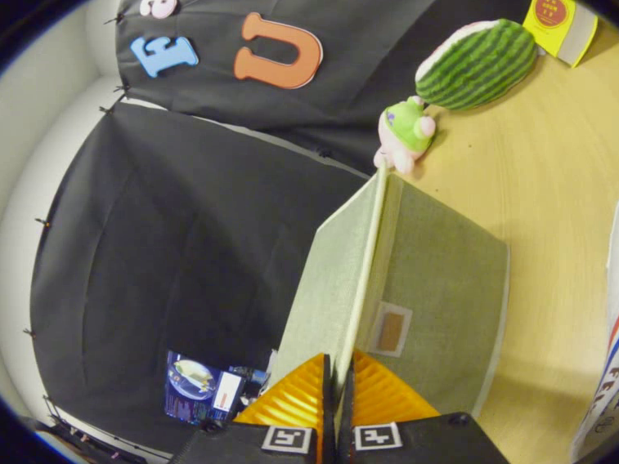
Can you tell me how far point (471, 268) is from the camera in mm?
199

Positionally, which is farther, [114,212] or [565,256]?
[114,212]

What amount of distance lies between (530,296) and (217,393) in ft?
3.53

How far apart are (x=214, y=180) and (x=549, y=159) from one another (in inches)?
42.66

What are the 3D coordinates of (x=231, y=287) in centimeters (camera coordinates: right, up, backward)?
(-32.9, -25.6, -105.9)

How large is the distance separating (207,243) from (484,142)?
1.01 meters

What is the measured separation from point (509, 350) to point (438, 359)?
0.350 feet

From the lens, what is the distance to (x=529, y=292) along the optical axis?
195 millimetres

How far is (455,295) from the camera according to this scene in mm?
184

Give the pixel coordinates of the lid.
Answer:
[324, 288]

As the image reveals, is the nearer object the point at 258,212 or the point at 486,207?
the point at 486,207

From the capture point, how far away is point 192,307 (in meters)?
1.01

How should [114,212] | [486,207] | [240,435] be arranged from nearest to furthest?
[240,435] < [486,207] < [114,212]

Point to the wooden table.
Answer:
(561, 150)

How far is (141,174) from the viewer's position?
3.281 feet

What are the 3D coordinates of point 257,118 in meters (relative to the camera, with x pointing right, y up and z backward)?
(-0.206, 0.497, -0.923)

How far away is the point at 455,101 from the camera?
1.274 ft

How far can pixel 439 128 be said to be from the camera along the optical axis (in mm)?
532

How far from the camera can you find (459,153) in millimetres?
425
